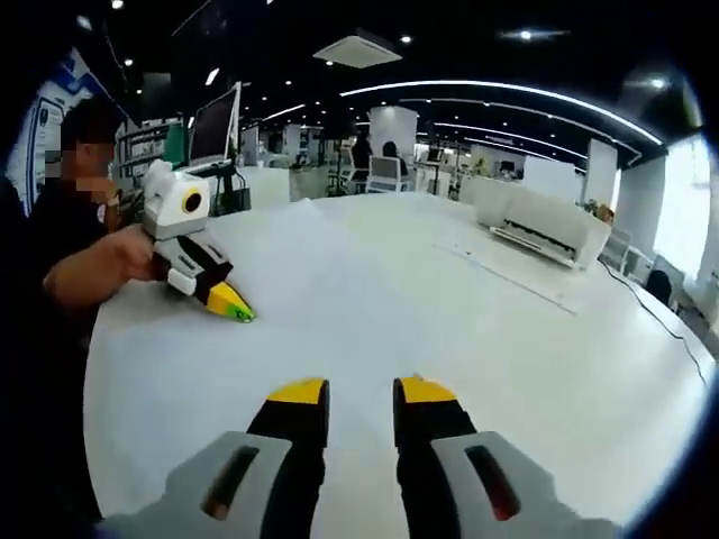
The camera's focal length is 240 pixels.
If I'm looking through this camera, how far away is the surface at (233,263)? 12.7 inches.
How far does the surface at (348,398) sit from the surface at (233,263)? They're about 10.7 inches apart.
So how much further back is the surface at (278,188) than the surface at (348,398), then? That's about 69.7 inches.
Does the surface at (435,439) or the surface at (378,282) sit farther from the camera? Probably the surface at (378,282).
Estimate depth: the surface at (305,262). Estimated at 13.4 inches.
